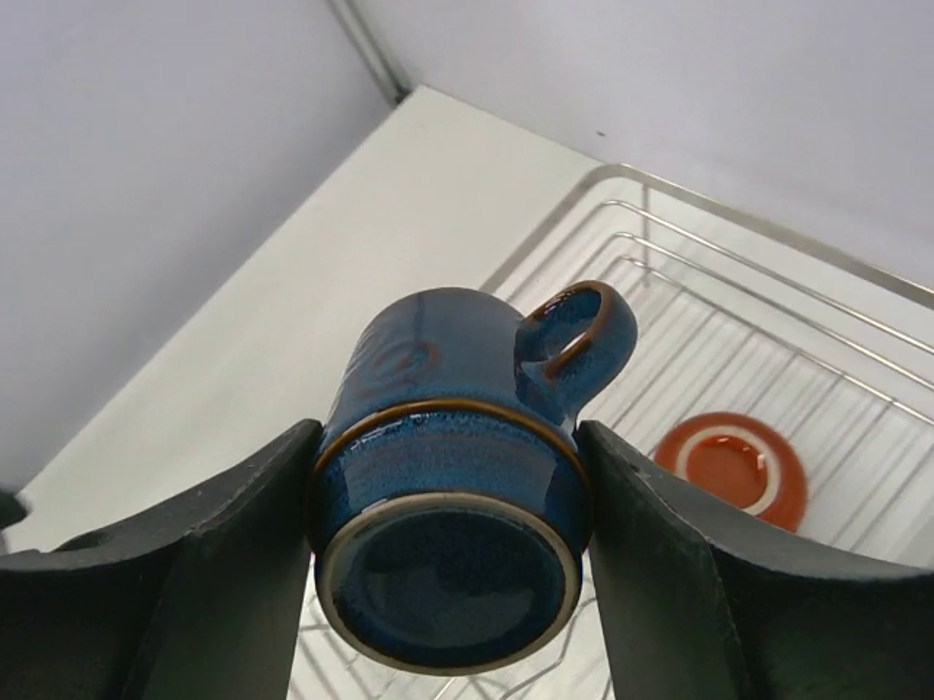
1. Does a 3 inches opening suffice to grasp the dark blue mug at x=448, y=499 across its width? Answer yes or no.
yes
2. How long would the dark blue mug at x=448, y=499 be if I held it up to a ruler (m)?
0.092 metres
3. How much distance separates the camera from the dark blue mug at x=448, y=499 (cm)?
9.8 centimetres
